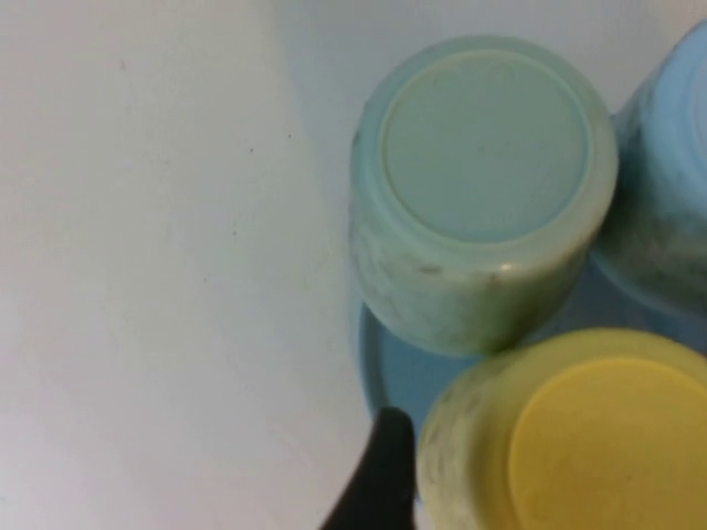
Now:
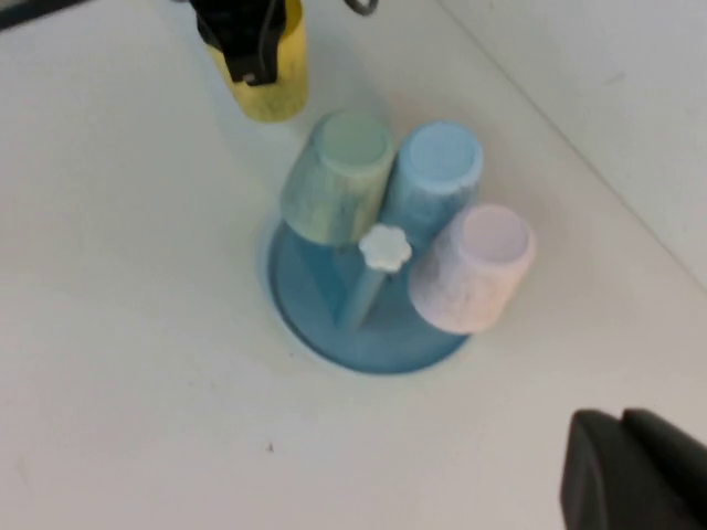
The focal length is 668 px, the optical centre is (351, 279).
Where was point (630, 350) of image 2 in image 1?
out of view
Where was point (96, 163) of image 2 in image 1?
[87, 121]
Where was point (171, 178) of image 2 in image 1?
[203, 142]
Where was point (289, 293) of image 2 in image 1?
[393, 375]
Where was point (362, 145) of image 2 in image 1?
[519, 105]
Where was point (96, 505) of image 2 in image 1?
out of view
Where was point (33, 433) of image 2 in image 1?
out of view
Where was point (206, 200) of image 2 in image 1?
[256, 183]
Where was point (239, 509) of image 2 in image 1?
out of view
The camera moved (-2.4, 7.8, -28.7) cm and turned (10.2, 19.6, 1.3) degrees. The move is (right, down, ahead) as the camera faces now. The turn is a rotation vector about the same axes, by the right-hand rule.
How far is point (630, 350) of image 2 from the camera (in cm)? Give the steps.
In image 1: out of view, so can't triangulate
Depth by eye ≈ 58.6 cm
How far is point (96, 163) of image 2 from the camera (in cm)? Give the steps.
In image 1: (87, 121)
Lens distortion: small
Corrected for the turn = (87, 121) rotated by (-10.2, -19.6, -1.3) degrees = (-223, 232)
Parallax in x = -223 - 96 = -319 px
Pixels from centre = -223 - 351 = -574 px
Depth = (focal length * move right - pixels from centre * move ahead) / parallax = (668 * (-2.4) - (-574) * (-28.7)) / (-319) = (-1603.2 - 16473.8) / (-319) = -18077 / (-319) = 56.7 cm
